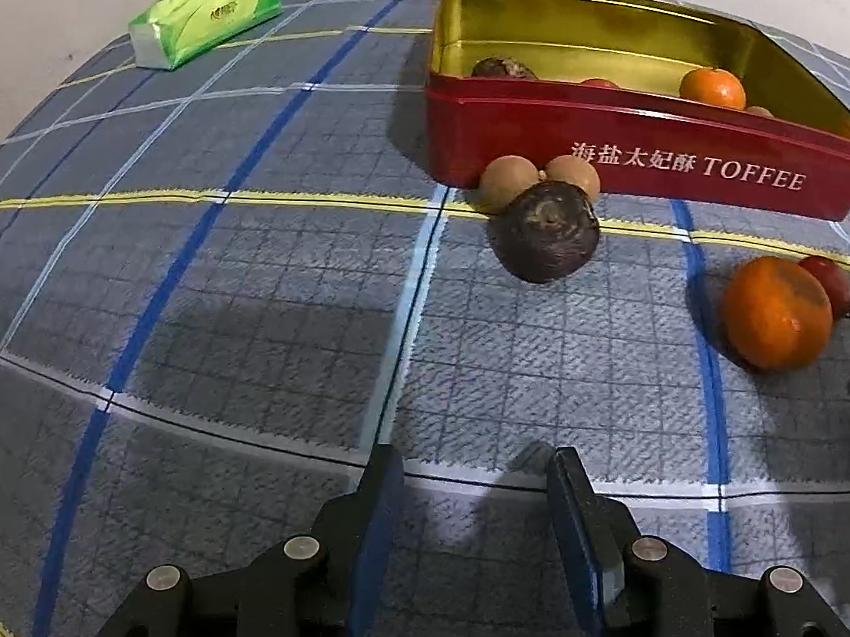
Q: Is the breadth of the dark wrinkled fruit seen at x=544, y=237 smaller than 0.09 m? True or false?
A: True.
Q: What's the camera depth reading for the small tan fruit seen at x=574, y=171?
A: Estimated at 0.170 m.
